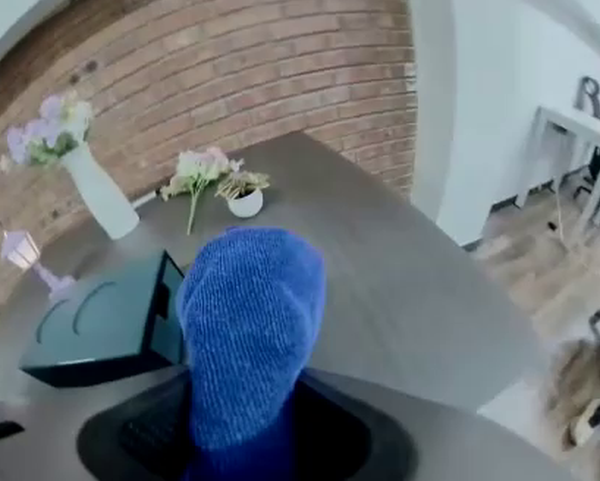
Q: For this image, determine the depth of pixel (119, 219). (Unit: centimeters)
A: 42.1
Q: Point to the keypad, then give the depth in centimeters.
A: No keypad in this image.
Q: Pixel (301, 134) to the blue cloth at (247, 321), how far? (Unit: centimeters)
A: 73.5
